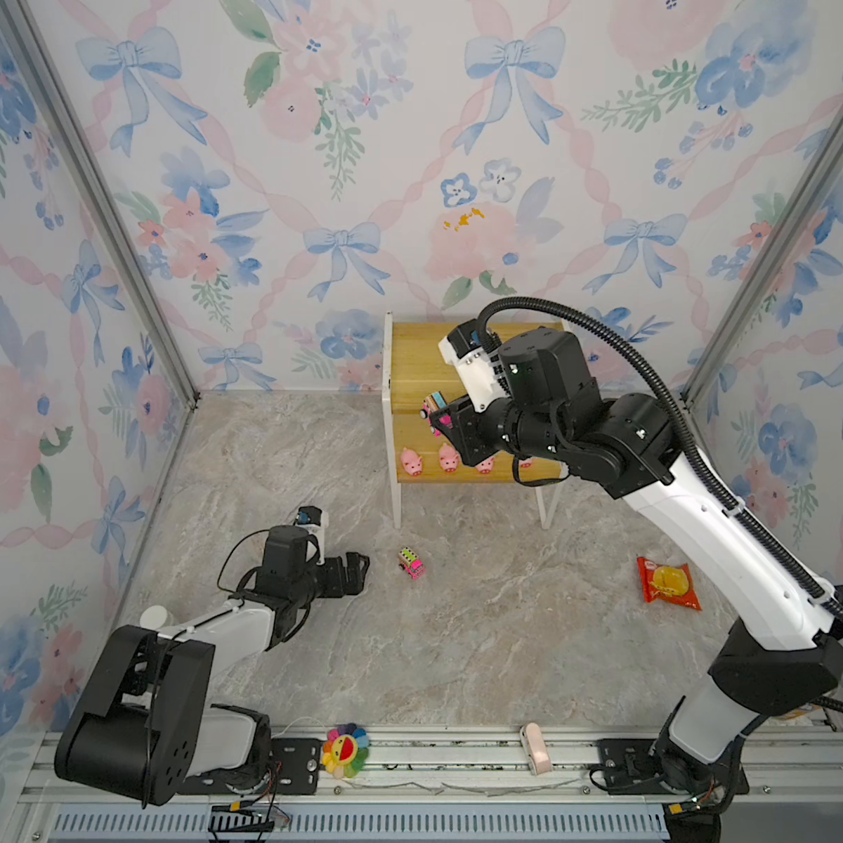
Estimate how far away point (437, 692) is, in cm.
82.5
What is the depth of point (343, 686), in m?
0.829
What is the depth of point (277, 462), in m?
1.106
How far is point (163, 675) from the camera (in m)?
0.449
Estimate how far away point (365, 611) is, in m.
0.906
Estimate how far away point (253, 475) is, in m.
1.082
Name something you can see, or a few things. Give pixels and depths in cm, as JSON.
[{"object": "rainbow flower plush", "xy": [346, 748], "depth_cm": 76.6}, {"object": "pink eraser block", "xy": [542, 760], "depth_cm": 74.4}, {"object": "aluminium base rail frame", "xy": [327, 786], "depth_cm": 74.3}]
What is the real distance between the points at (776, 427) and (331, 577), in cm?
85.8
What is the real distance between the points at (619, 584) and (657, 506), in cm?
55.9
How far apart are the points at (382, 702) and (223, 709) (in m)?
0.252
